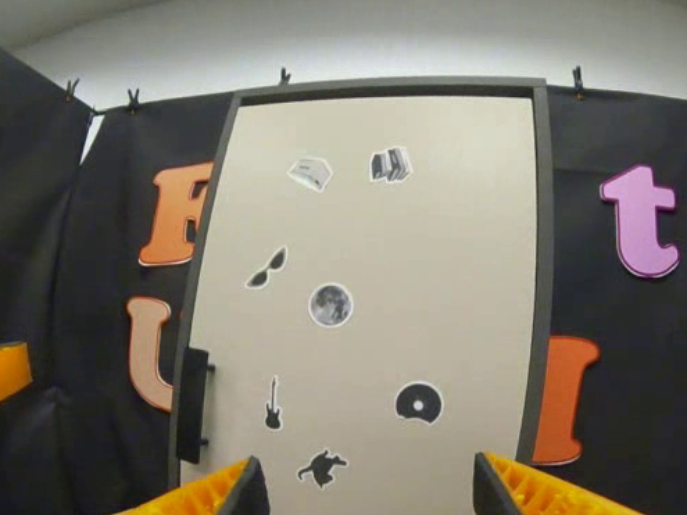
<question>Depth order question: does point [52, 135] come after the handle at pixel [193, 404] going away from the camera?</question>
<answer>yes</answer>
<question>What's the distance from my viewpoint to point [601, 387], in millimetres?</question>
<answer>roughly 817 millimetres</answer>
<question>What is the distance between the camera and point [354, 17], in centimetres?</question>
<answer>roughly 163.2 centimetres</answer>
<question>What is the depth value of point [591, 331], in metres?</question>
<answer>roughly 0.858 metres</answer>
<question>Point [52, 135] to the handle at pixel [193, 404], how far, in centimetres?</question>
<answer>roughly 122.2 centimetres</answer>
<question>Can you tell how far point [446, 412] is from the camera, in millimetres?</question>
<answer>roughly 394 millimetres</answer>
